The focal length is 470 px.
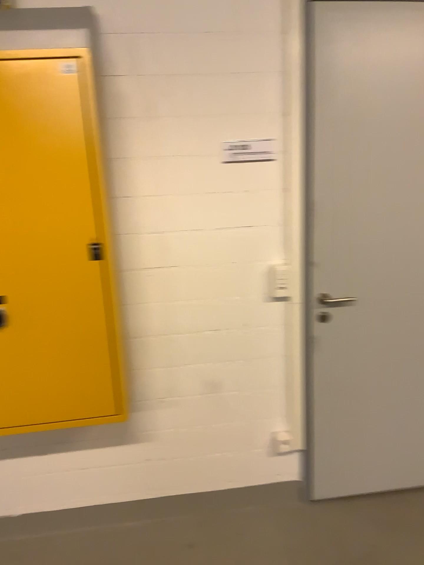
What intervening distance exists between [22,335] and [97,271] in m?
0.34

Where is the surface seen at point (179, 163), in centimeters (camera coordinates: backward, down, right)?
(-191, -46, -13)

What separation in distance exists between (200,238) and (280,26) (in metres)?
0.89

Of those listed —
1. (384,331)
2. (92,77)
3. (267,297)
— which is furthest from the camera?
(384,331)

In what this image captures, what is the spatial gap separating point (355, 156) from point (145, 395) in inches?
54.5

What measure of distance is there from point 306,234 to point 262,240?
0.20 m

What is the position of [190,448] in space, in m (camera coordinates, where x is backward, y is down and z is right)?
(-2.19, 0.80, -0.10)

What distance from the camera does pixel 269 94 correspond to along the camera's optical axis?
1903 millimetres

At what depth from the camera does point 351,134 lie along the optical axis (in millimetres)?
1986

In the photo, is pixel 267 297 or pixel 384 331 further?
pixel 384 331

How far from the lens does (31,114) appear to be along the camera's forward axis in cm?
150

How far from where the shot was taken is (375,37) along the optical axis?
192 centimetres

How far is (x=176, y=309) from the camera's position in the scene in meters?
2.04

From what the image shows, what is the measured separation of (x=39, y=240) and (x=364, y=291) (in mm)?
1406

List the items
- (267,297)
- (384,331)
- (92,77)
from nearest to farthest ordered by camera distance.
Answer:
(92,77) → (267,297) → (384,331)

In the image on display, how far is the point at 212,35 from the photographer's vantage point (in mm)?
1829

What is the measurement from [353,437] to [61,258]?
162 cm

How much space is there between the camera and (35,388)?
1.69 m

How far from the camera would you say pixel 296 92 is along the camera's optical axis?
1.90 m

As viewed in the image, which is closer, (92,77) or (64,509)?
(92,77)

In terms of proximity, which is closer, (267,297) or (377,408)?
(267,297)

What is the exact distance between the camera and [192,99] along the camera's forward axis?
1.87 metres

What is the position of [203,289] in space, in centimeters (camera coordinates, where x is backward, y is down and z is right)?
(-204, 6, -3)
